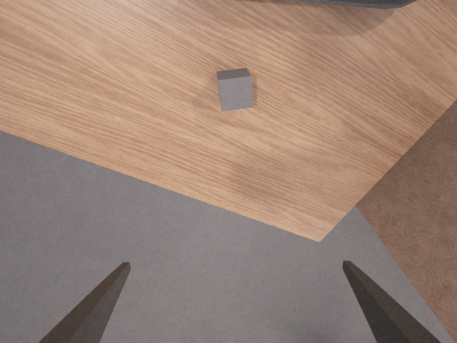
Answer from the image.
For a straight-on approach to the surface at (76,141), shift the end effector nineteen centimetres left and one centimetre up.
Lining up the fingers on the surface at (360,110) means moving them sixteen centimetres right and five centimetres up.
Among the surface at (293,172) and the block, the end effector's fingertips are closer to the block.
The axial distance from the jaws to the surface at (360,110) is twenty-five centimetres.
